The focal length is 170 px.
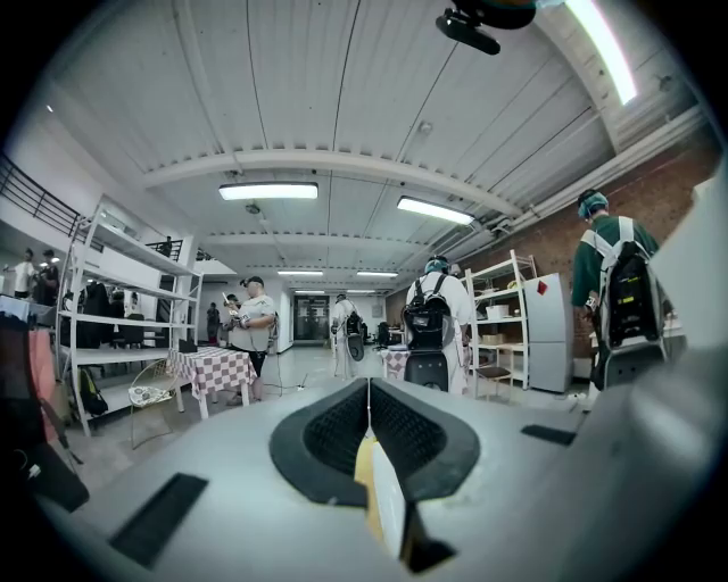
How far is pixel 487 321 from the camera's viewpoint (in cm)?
256.6

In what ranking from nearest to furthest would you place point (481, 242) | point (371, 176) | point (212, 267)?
1. point (371, 176)
2. point (481, 242)
3. point (212, 267)

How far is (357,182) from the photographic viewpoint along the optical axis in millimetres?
2104

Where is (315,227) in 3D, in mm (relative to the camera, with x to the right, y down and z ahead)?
(-973, -1299, 3174)

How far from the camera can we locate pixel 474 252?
356.3 centimetres

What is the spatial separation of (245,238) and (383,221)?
2893mm

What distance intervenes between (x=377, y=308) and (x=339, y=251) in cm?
222.3

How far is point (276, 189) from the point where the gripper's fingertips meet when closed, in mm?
2211

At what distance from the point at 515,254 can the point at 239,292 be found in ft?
22.95

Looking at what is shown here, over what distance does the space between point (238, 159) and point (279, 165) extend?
479 mm

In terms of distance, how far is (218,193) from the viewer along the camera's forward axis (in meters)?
1.87

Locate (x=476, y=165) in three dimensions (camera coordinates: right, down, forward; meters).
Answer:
(1.443, -1.666, 1.661)

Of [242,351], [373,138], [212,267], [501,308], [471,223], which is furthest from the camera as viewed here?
[212,267]

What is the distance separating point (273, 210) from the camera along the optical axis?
2525mm

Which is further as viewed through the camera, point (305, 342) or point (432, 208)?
point (305, 342)

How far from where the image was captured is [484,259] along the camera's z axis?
10.891ft

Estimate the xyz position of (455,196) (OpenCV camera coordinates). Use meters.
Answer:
(1.435, -1.543, 2.290)

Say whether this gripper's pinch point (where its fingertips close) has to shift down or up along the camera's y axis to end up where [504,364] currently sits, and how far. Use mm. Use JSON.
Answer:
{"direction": "down", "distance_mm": 1228}

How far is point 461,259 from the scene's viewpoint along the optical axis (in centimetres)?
400.7

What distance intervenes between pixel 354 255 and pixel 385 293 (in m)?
1.80

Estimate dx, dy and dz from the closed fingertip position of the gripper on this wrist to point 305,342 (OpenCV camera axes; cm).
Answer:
(-194.4, 156.4, 515.7)

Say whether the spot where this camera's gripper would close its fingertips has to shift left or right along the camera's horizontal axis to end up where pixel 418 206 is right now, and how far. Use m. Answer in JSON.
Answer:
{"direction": "right", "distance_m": 0.695}

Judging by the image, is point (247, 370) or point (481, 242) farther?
point (481, 242)

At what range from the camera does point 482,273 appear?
103.47 inches

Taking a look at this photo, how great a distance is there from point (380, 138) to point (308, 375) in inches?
155.89

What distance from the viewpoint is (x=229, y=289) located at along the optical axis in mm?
4409

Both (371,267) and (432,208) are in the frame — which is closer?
(432,208)
